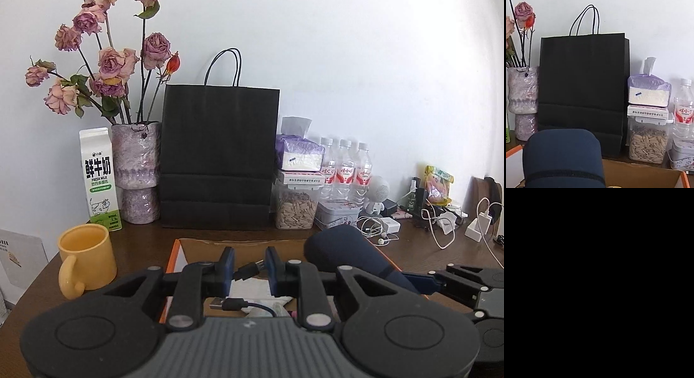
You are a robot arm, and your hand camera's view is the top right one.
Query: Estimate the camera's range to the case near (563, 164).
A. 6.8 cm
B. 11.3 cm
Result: B. 11.3 cm
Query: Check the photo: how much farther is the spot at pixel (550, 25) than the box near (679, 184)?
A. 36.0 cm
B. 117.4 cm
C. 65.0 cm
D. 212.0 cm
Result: A. 36.0 cm
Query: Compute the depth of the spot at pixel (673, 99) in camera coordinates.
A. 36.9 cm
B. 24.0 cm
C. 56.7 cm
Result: C. 56.7 cm
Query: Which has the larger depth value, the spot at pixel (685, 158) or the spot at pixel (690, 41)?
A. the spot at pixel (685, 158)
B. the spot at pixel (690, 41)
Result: B. the spot at pixel (690, 41)
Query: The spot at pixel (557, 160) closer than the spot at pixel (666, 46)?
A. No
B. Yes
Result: B. Yes
